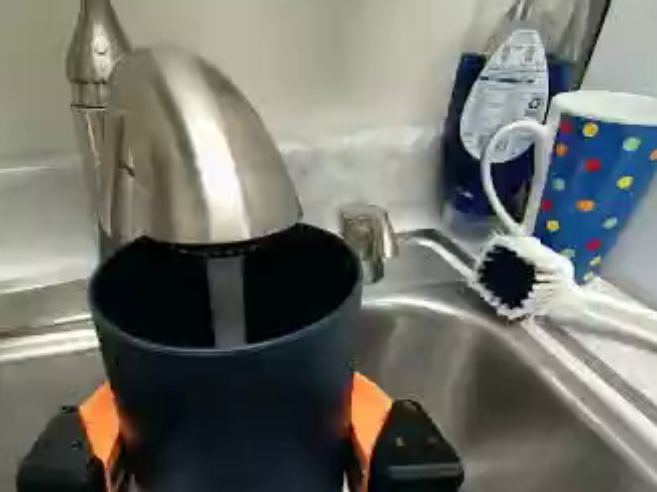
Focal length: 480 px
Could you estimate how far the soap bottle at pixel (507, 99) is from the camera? Roughly 0.455 meters
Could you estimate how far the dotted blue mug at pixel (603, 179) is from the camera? Roughly 0.404 meters
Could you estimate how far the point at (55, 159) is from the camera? Roughly 0.386 meters
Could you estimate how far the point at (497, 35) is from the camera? Roughly 0.473 meters
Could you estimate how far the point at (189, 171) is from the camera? Roughly 0.141 meters
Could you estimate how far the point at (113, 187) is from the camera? Roughly 0.275 meters
